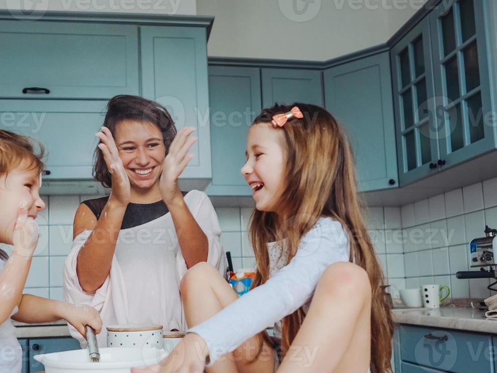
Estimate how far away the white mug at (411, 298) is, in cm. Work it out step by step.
Endpoints: (400, 298), (421, 298)
Physical span ≈ 9.8 cm
Span in the image = 421 - 400 = 21 px
Focal length ≈ 510 px
Depth = focal length · physical span / span in the image = 510 · 9.8 / 21 = 238.0 cm
